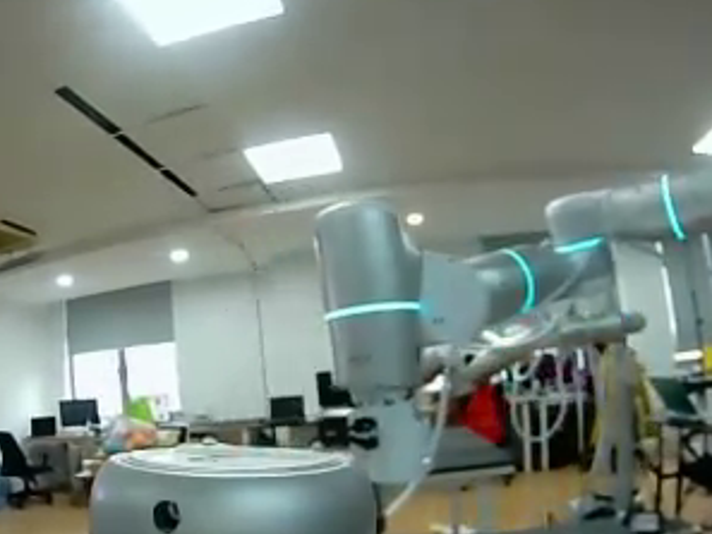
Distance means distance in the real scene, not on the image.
**Length of the straight line joining point (542, 377) and point (296, 39)? Reply in plain English.**
A string stretched from point (542, 377) to point (296, 39) would measure 13.6 ft.

**Determine the distance from point (583, 314) to point (97, 274). Reply in plain English.**
The straight-line distance between point (583, 314) and point (97, 274) is 15.1 ft.

**How far from the camera would you say point (296, 39) is? Reply in plain English.**
The depth of point (296, 39) is 7.5 ft.

**Determine the additional camera distance of point (97, 274) over point (420, 322). Reply in plain English.**
The camera's distance to point (97, 274) is greater than its distance to point (420, 322) by 14.2 ft.

**Point (542, 377) is how far from the camera? Reply in plain English.**
Point (542, 377) sits 16.4 ft from the camera.

**I want to know how far point (200, 156) is from the camera. Reply in plain English.**
From the lens, point (200, 156) is about 10.7 ft away.

**Can you tell how far point (583, 314) is from the camera? Reply in plain English.**
The distance from the camera to point (583, 314) comes out to 6.9 ft.

